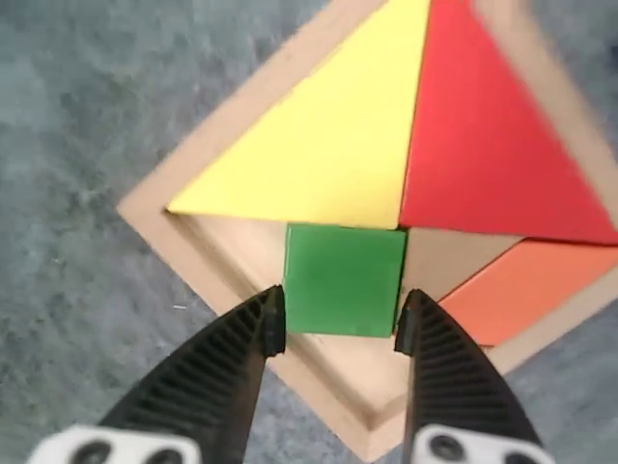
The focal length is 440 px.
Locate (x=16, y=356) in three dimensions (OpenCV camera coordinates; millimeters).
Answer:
(-108, 48, 165)

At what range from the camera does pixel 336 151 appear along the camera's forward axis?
130 millimetres

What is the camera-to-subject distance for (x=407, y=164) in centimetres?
12.9

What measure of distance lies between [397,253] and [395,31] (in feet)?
0.208

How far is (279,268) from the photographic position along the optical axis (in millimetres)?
149

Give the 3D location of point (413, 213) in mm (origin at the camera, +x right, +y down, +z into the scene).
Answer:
(33, -4, 133)

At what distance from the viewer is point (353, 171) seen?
13.1 cm

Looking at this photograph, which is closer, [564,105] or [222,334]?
[222,334]

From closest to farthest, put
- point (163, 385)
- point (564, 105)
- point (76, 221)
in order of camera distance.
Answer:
point (163, 385) < point (564, 105) < point (76, 221)

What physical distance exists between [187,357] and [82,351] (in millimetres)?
90

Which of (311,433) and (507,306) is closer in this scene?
(507,306)

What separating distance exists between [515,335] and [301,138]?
0.094 metres

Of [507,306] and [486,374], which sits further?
[507,306]

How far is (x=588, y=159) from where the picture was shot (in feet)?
0.419

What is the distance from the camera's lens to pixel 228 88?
135 mm

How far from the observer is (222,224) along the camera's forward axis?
0.145 meters

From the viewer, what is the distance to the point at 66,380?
165 mm

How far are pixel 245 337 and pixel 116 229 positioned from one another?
0.072 meters

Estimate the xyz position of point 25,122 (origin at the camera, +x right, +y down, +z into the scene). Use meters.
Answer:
(-0.090, -0.034, 0.142)

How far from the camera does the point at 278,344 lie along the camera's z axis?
4.51 inches

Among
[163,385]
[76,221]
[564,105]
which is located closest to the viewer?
[163,385]

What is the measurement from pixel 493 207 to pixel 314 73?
66 mm

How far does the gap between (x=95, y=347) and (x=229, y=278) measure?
0.061m
